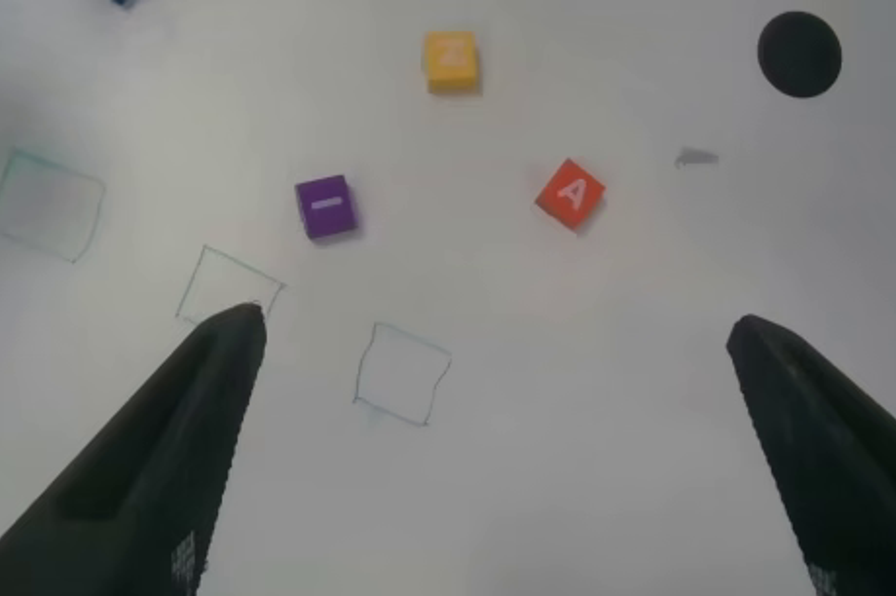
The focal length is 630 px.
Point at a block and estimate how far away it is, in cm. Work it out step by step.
Location: (448, 45)
Edges: (425, 62), (476, 62)
Apparent span = 476 - 425 = 51 px
True span ≈ 3.0 cm
Depth = focal length · true span / apparent span = 630 · 3.0 / 51 = 37.1 cm
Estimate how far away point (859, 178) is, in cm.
41.7
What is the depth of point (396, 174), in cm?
38.8
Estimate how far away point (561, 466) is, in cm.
38.7
